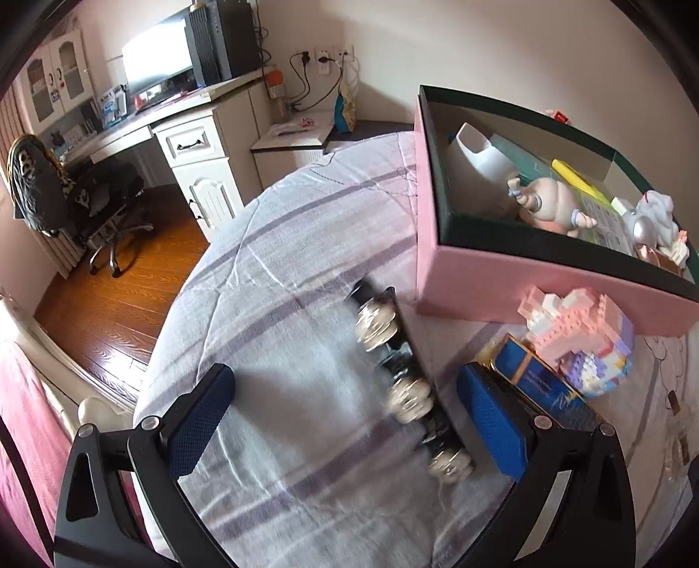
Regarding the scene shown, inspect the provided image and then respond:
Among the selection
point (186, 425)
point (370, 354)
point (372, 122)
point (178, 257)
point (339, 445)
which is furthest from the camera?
point (178, 257)

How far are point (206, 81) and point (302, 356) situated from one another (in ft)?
3.710

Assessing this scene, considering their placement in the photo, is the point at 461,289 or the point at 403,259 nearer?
the point at 461,289

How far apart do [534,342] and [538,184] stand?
3.63 inches

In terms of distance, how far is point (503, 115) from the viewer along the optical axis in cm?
20.7

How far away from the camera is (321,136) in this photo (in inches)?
35.03

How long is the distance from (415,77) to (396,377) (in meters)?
1.268

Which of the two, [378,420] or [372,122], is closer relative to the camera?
[378,420]

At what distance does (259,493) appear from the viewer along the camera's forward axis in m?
0.076

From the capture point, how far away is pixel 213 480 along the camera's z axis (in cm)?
7.8

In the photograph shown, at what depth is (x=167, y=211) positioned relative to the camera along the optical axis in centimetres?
145.9

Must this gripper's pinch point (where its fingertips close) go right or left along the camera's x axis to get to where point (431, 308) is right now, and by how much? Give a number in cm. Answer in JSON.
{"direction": "right", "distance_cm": 4.0}

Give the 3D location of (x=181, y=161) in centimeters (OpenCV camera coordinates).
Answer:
(-61.9, -48.0, 80.6)

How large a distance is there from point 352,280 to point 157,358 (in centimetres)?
11.2

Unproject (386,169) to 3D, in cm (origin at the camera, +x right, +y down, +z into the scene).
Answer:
(3.5, -9.6, 20.0)

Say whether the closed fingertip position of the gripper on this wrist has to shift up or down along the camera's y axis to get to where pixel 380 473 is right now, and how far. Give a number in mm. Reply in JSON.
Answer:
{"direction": "down", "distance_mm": 33}

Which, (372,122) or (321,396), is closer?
(321,396)

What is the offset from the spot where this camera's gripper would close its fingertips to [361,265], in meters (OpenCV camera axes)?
(0.010, -0.047, 0.010)

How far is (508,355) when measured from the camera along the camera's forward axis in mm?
95

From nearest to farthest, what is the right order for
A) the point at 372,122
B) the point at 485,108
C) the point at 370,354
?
the point at 370,354 < the point at 485,108 < the point at 372,122

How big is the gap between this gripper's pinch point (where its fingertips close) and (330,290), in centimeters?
3.4

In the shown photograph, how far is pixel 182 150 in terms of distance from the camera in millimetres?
761

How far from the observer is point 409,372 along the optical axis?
9.3 centimetres

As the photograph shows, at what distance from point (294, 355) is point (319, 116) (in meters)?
1.187

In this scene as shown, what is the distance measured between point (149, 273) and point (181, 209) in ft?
1.694

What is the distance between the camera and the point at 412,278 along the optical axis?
0.134 metres

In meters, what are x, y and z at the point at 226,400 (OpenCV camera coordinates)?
(-0.047, 0.045, 0.094)
